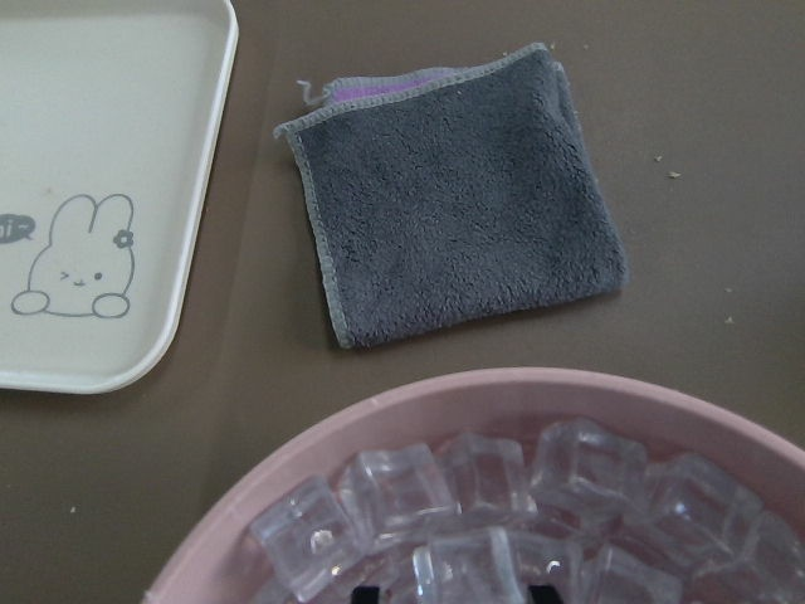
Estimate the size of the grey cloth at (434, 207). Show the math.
True size ≈ 12.1 cm
Edges: (316, 243), (589, 162)
Size in the image = sqrt((589 - 316)^2 + (243 - 162)^2) = 285 px
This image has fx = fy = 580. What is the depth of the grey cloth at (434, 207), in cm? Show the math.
Distance from the camera = focal length * true size / size in the image = 580 * 12.1 / 285 = 24.6 cm
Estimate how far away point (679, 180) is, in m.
0.25
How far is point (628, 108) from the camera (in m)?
0.27
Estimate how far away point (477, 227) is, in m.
0.25
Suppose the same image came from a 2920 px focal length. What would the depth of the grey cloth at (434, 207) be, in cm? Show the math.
Distance from the camera = focal length * true size / size in the image = 2920 * 12.1 / 285 = 124.0 cm
